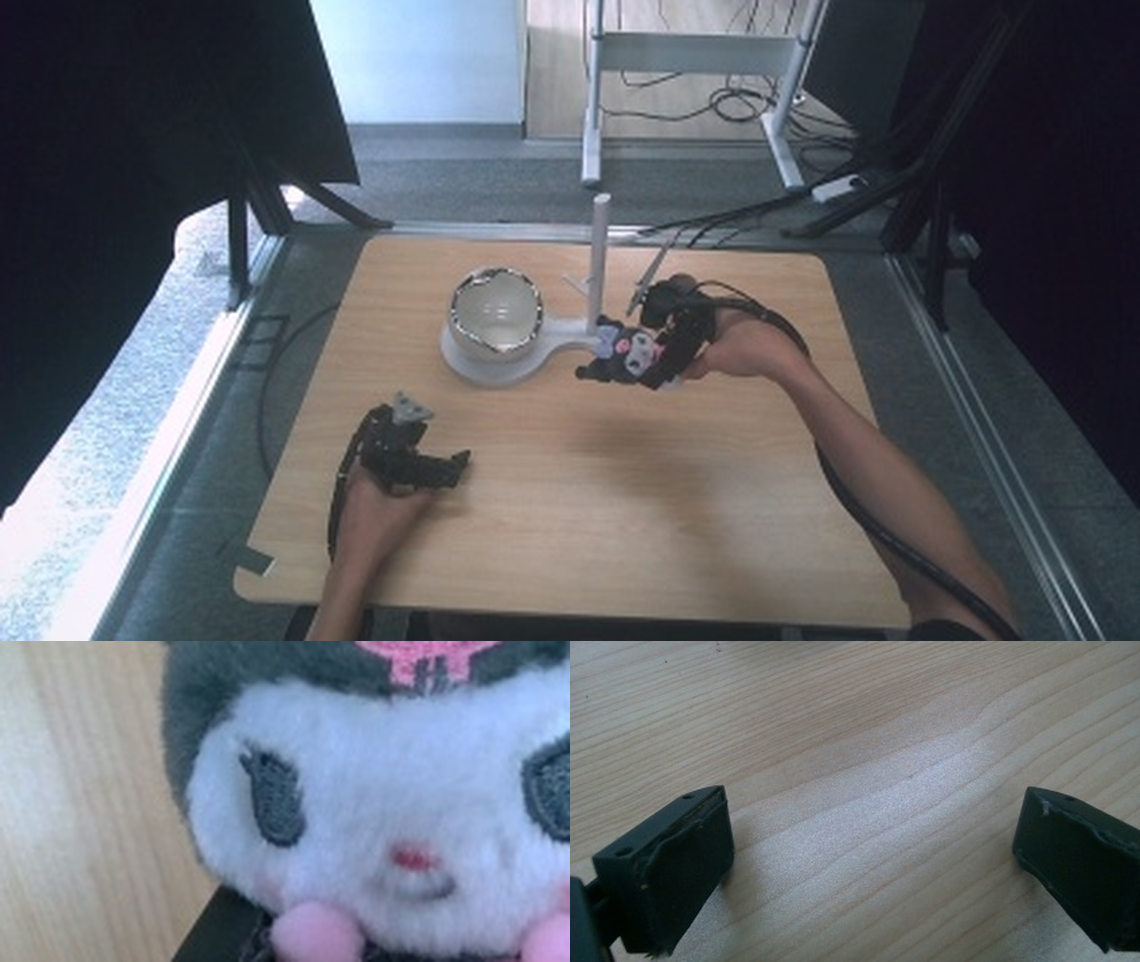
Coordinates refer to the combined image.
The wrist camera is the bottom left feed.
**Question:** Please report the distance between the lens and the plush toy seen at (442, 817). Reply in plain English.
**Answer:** Seen from the camera, the plush toy seen at (442, 817) lies at a depth of 6.7 centimeters.

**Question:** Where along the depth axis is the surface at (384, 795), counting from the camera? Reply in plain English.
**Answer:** Along the camera's viewing axis, the surface at (384, 795) is 6.9 centimeters out.

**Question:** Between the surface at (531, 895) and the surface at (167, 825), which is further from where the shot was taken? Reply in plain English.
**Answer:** As for the surface at (167, 825) and the surface at (531, 895), the farther away is the surface at (167, 825).

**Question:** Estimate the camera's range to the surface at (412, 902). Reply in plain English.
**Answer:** The distance from the camera to the surface at (412, 902) is 7.1 centimeters.

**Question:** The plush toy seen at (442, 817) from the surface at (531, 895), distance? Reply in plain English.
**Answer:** The distance of the plush toy seen at (442, 817) from the surface at (531, 895) is about 1.3 centimeters.

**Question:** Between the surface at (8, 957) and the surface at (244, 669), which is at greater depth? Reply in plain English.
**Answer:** Between the surface at (244, 669) and the surface at (8, 957), the one that lies farther from the camera is the surface at (8, 957).

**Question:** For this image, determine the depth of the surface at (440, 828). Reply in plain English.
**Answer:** The depth of the surface at (440, 828) is 6.8 centimeters.

